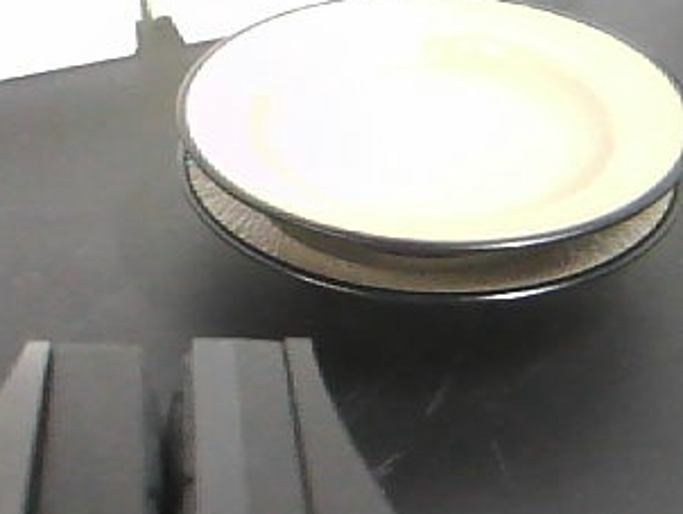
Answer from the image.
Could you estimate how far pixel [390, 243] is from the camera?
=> About 428 mm from the camera.
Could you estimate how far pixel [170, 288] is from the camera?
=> About 517 mm from the camera.
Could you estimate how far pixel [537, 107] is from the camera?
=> About 558 mm from the camera.
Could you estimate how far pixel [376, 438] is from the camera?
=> About 448 mm from the camera.
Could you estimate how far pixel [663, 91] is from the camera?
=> About 523 mm from the camera.
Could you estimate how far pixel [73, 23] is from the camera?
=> About 665 mm from the camera.
